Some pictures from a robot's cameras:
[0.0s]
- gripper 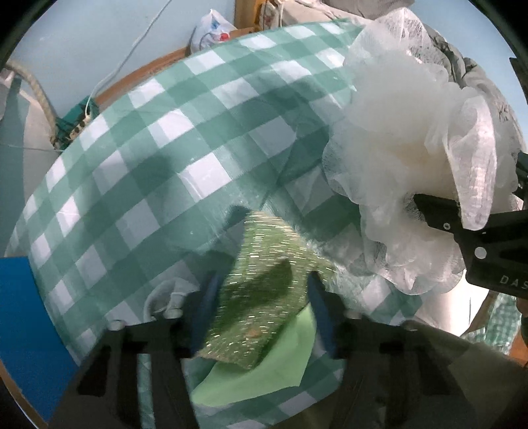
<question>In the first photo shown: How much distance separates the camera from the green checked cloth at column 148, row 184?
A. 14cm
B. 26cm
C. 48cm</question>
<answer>A</answer>
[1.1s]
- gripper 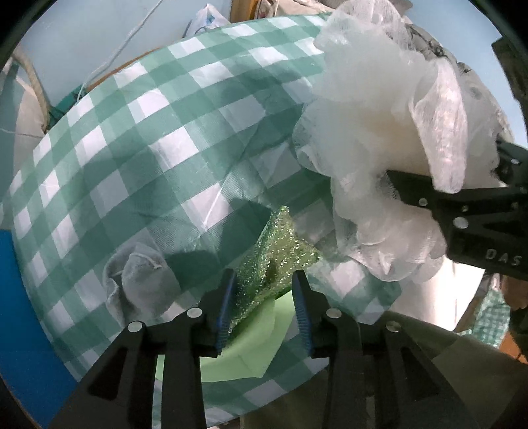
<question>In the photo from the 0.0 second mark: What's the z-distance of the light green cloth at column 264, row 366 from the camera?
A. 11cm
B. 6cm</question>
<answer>A</answer>
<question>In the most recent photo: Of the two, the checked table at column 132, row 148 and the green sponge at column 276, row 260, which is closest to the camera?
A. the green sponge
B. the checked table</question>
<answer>A</answer>
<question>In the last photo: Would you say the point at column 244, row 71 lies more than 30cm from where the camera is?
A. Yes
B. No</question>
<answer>B</answer>
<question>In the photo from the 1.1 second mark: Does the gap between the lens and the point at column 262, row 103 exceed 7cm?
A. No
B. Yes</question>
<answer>B</answer>
